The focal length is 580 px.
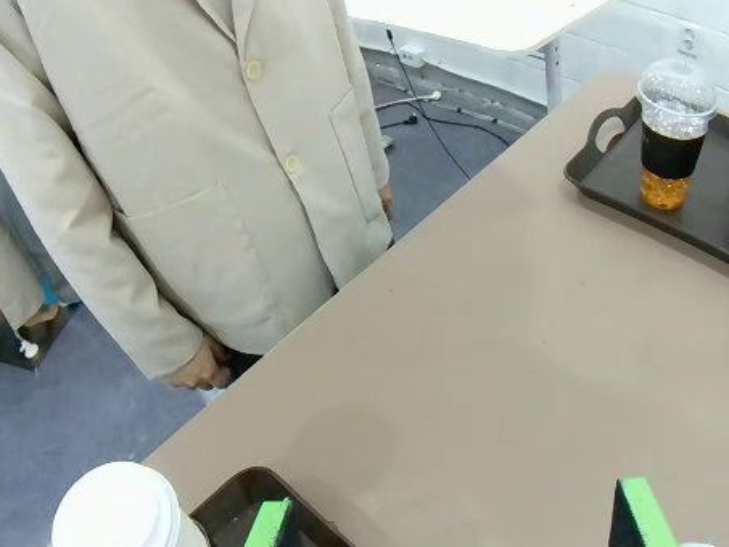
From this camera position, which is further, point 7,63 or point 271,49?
point 271,49

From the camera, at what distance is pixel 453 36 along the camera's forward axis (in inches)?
42.19

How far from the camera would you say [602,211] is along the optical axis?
65.9 cm

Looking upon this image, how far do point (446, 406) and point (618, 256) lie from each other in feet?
0.869

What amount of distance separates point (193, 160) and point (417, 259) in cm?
26.7

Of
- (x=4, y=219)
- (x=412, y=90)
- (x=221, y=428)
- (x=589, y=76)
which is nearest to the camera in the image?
(x=221, y=428)

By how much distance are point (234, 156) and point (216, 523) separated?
1.123 ft

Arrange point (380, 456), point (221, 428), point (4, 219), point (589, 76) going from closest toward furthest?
point (380, 456), point (221, 428), point (4, 219), point (589, 76)

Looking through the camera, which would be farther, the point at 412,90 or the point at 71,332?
the point at 412,90

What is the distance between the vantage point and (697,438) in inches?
17.56

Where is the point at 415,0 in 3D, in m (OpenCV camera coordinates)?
(0.116, -0.627, 1.239)

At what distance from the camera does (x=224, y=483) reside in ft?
1.529

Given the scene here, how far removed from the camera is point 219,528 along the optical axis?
18.25 inches

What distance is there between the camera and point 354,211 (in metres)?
0.684

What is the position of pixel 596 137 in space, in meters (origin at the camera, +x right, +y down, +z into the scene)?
(0.305, -0.184, 0.719)

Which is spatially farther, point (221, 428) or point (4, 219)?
point (4, 219)

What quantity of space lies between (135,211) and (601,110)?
659 mm

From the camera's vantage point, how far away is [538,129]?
2.586 ft

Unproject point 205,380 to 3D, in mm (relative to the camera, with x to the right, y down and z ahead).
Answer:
(-191, 126, 671)

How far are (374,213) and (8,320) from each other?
5.714 ft

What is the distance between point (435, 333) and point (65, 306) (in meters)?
1.882

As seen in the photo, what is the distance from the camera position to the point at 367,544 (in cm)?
44.0

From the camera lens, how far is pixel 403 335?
0.583m
